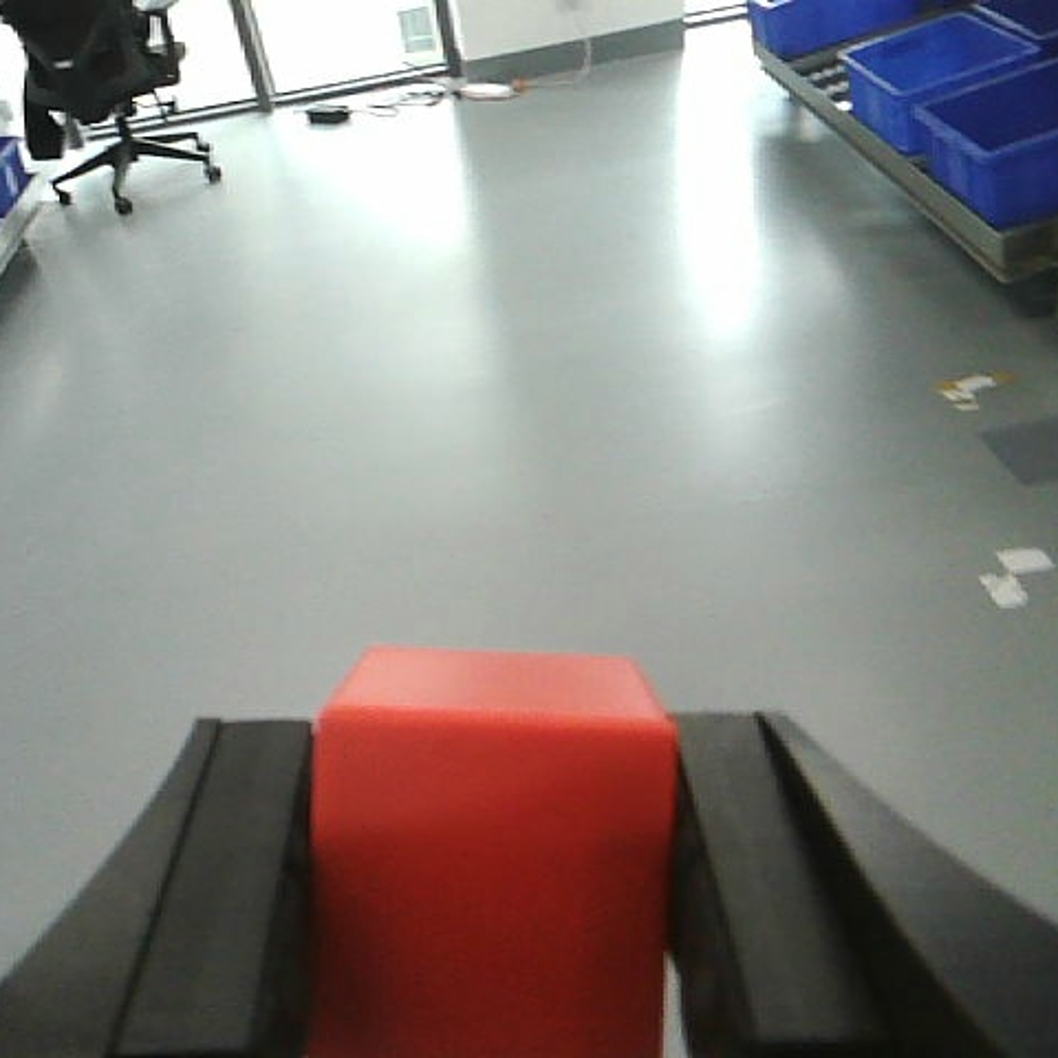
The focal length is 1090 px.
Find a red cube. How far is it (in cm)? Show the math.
Pixel: (497, 787)
Opposite edges: (314, 852), (667, 857)
Apparent size = sqrt((667 - 314)**2 + (857 - 852)**2) = 353 px
Actual size ~ 3.2 cm
Distance from the camera = focal length * actual size / apparent size = 1090 * 3.2 / 353 = 9.9 cm
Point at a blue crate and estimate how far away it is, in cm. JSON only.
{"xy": [953, 54], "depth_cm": 261.0}
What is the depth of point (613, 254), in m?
2.809
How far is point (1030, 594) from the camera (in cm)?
155.6
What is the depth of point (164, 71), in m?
3.863
